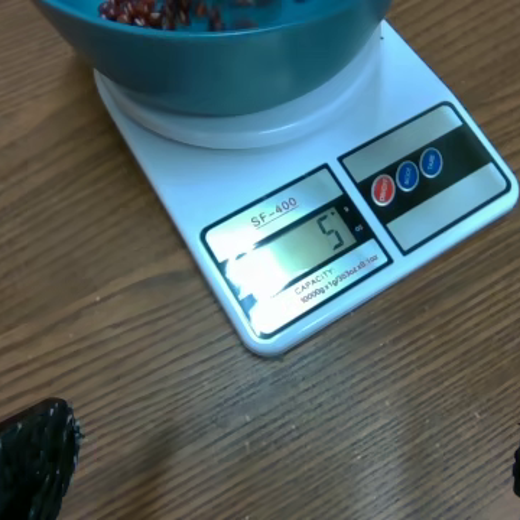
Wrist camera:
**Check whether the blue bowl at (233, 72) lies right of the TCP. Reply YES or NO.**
NO.

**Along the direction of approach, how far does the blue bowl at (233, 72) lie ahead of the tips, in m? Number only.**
0.101

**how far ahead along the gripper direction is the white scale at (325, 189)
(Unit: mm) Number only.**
136

